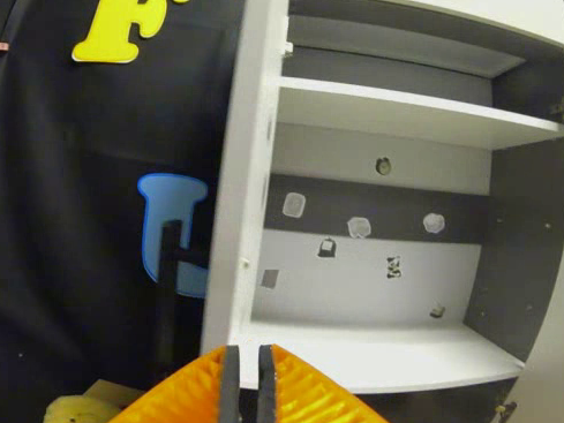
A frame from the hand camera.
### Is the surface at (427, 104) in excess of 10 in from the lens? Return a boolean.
true

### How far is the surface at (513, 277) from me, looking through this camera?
Somewhere near 0.602 m.

